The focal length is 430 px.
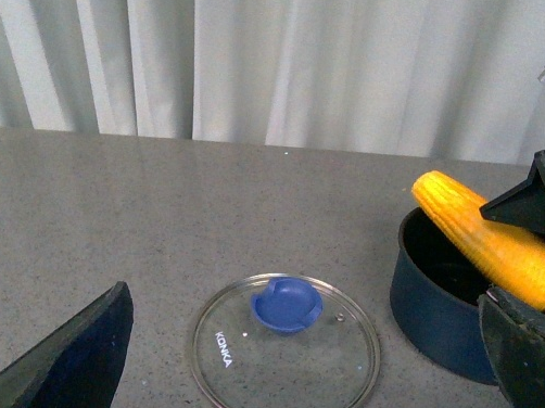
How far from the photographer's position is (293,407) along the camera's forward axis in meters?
0.337

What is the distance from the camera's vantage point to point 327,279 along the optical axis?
469 millimetres

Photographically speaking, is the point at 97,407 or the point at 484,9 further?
the point at 484,9

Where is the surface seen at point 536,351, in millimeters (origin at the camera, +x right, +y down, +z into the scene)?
(50, 28, 82)

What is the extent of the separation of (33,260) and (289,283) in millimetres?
303

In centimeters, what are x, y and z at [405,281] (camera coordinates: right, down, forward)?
(11.9, 6.9, 38.9)

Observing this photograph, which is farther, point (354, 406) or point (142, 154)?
point (142, 154)

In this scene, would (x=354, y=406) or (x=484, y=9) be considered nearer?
(x=354, y=406)

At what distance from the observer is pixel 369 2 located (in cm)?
62.7

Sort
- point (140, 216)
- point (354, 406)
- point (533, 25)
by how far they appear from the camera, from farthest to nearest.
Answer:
point (533, 25) → point (140, 216) → point (354, 406)

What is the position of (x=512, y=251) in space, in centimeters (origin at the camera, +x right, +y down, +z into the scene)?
(19.7, 3.9, 35.8)

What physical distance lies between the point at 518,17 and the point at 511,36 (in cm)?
2.5

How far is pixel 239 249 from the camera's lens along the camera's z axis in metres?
0.510

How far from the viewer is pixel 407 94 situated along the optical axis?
2.255 ft

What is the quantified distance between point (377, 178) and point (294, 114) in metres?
0.173

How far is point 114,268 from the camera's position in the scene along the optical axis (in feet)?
1.552

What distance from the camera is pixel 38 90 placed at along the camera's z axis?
2.405 feet

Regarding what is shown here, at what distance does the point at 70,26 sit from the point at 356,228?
0.549m

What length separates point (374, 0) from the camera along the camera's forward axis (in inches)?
24.47

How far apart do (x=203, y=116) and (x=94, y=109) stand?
0.202m

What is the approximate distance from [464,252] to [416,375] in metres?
0.116

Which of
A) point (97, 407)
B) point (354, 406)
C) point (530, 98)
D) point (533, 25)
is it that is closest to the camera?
point (97, 407)

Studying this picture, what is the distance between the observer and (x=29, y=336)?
388 mm
